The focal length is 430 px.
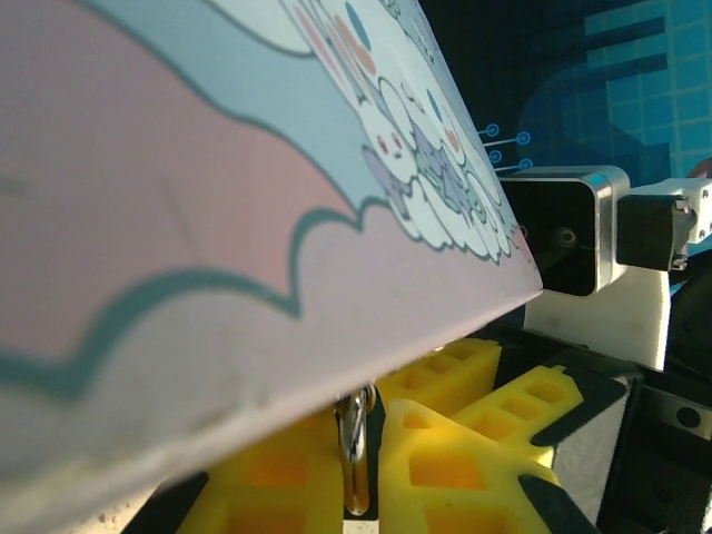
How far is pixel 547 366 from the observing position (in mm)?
138

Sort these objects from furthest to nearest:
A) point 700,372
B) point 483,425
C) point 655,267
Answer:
point 700,372, point 655,267, point 483,425

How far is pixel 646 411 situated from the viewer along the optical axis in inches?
5.40

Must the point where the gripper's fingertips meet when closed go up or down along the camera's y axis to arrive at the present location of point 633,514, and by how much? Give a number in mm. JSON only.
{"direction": "down", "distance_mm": 44}

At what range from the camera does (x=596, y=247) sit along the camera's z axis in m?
0.144

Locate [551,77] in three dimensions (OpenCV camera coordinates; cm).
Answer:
(26.0, -25.2, 57.1)

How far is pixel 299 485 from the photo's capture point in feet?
0.201

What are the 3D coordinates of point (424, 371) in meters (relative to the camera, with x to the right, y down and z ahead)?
(0.022, 0.034, 0.140)

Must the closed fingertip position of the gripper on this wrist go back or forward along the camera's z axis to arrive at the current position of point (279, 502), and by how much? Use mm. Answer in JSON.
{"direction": "back", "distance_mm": 36}

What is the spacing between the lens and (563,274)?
0.157 meters

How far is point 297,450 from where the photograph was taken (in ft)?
0.231

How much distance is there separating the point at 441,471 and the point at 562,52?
0.638 metres

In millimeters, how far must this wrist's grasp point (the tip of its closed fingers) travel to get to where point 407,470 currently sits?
29

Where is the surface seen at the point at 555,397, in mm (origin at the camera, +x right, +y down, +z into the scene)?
(58, 38, 126)

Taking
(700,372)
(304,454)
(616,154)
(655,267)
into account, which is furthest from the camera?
(616,154)

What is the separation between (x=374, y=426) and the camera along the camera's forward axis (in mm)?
77

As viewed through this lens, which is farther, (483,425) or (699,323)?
(699,323)

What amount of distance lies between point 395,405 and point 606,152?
23.32 inches

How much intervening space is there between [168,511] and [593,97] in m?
0.651

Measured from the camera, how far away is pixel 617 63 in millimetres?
542

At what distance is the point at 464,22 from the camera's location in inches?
23.84

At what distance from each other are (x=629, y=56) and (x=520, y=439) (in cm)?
60.8

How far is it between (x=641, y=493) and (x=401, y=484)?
0.119 meters

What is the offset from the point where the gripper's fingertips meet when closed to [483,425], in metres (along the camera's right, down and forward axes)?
(0.033, 0.008, 0.021)

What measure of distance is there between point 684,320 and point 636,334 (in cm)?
5.3

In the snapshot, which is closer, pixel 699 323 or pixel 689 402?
pixel 689 402

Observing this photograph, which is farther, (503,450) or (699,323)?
(699,323)
